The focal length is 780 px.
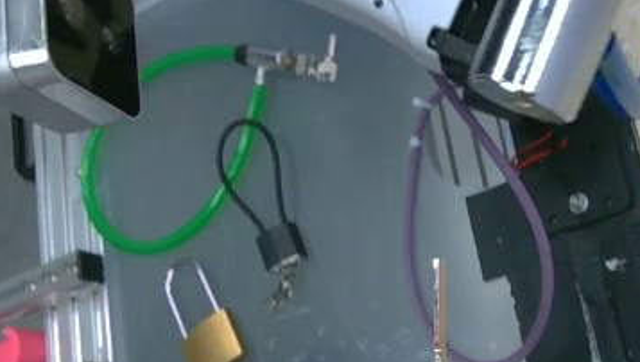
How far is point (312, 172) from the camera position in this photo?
657 millimetres

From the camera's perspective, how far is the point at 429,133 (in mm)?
597

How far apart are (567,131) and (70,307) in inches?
19.92

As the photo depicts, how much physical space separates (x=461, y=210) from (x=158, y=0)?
0.41m

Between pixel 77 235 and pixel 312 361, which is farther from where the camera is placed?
pixel 77 235

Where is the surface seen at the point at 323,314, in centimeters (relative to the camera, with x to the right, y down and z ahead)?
(0.4, 10.6, 61.6)

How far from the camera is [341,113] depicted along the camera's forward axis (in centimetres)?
65.5

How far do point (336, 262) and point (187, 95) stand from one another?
0.24 meters

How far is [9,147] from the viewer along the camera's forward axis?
2320mm

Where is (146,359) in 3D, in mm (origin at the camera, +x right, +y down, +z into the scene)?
(-152, 161, 718)

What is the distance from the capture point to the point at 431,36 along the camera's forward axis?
43.6 cm

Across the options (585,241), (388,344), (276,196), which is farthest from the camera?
(276,196)

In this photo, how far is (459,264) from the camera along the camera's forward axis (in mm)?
556

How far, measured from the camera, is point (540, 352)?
19.81 inches

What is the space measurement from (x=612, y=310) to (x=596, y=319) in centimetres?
1.2

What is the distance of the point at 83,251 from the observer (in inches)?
30.41

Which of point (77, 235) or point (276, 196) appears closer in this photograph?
point (276, 196)

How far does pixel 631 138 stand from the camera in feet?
1.66

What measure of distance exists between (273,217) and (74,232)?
0.812ft

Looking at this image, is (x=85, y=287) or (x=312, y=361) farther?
(x=85, y=287)

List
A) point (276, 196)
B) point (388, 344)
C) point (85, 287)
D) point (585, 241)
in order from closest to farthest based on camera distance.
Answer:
1. point (585, 241)
2. point (388, 344)
3. point (276, 196)
4. point (85, 287)

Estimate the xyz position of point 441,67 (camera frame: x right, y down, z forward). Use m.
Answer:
(0.071, -0.065, 0.451)

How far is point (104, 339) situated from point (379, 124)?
1.104 feet
